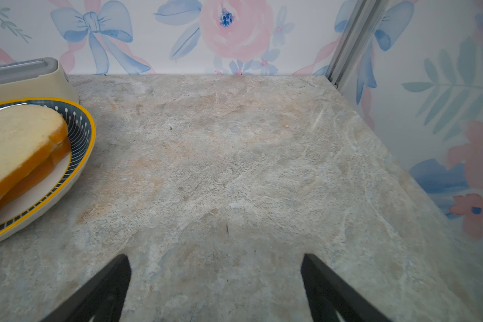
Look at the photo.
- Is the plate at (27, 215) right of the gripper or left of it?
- left
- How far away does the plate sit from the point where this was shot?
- approx. 14.5 cm
